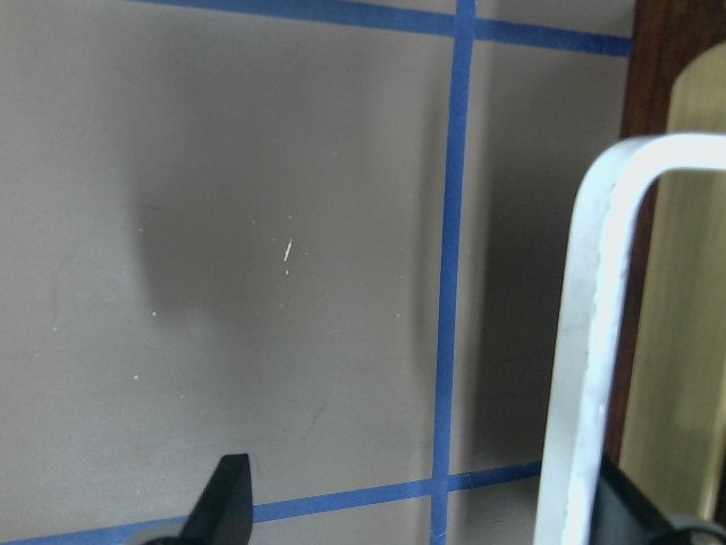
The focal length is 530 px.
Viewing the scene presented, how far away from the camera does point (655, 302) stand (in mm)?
189

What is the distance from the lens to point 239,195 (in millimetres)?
239

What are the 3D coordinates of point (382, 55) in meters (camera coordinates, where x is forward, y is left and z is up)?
(0.246, -0.008, 0.103)

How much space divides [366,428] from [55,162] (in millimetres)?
192

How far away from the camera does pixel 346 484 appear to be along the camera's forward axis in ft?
0.927

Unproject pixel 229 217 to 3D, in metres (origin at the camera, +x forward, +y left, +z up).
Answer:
(0.240, 0.062, 0.026)

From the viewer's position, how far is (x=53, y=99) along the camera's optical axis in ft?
0.691

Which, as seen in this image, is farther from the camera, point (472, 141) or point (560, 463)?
point (472, 141)

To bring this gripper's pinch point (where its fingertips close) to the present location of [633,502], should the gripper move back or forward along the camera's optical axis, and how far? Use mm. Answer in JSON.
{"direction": "back", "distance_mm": 45}

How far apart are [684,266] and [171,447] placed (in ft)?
0.753

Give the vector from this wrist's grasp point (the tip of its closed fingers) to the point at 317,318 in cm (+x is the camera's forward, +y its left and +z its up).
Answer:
(10.0, 3.7, 3.6)

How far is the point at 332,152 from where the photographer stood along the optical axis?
248 mm

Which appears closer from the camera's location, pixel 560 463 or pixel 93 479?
pixel 560 463

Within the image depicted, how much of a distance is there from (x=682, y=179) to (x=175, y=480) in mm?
251

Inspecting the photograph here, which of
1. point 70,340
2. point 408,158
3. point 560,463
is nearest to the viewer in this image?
point 560,463

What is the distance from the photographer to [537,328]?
0.300 meters

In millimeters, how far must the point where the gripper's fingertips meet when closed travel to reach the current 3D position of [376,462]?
133

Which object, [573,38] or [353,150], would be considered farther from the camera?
[573,38]

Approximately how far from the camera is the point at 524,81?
0.885ft

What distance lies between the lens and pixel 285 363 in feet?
0.853

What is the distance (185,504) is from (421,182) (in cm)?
19.7

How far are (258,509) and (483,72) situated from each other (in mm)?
249

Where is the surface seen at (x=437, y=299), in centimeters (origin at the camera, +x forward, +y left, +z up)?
(27.8, -3.8, -1.3)

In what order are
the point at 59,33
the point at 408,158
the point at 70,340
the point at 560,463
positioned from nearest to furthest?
1. the point at 560,463
2. the point at 59,33
3. the point at 70,340
4. the point at 408,158

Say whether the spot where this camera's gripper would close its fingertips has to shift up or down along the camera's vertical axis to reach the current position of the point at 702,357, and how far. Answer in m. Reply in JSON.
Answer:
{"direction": "up", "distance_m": 0.031}

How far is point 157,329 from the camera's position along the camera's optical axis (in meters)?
0.239

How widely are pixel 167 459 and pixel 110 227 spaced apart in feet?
0.369
